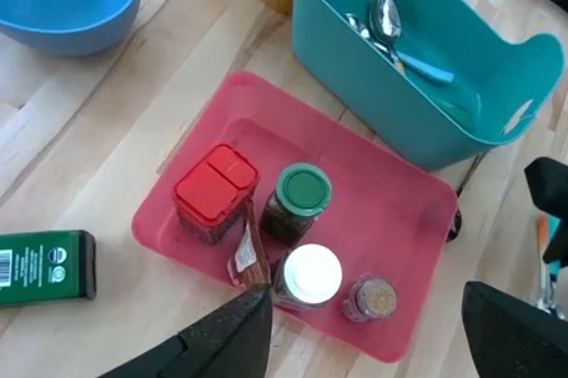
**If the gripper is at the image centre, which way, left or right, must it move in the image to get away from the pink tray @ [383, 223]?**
left

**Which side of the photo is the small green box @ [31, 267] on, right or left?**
left

